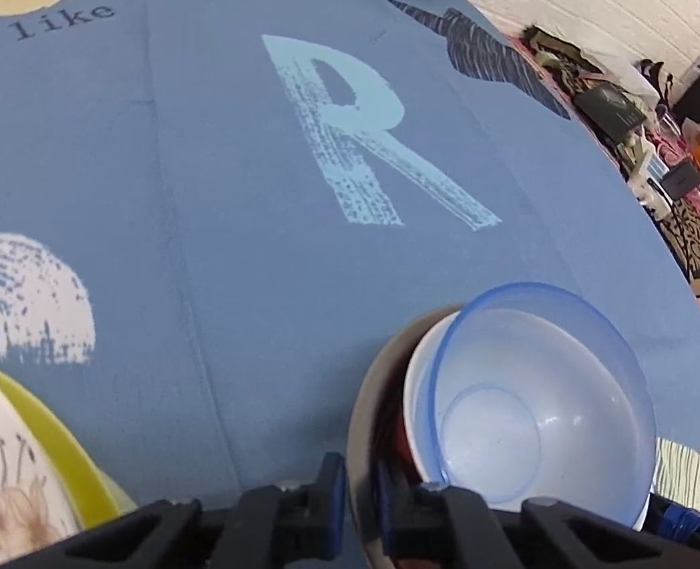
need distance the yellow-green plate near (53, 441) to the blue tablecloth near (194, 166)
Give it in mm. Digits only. 162
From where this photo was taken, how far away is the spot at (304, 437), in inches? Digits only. 7.4
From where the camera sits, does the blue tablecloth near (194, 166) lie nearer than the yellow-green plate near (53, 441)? no
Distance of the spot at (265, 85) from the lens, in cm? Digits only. 31.5
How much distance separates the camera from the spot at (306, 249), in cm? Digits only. 24.5
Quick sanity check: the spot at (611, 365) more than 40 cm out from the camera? no
